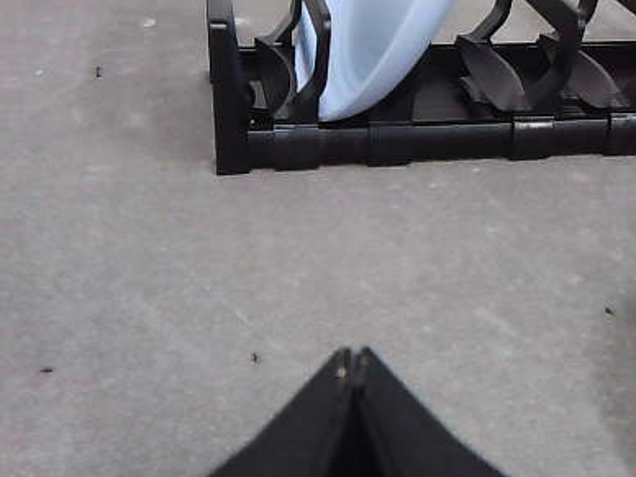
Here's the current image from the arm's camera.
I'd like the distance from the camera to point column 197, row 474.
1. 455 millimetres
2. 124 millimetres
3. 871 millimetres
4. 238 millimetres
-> 4
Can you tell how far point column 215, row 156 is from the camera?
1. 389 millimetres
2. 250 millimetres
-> 1
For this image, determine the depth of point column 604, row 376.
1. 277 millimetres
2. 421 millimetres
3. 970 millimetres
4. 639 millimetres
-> 1
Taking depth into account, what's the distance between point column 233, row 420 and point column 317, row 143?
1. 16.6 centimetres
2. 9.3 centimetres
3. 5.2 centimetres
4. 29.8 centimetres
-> 1
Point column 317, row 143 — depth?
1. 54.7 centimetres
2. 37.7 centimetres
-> 2
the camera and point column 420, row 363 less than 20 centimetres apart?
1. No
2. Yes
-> 1
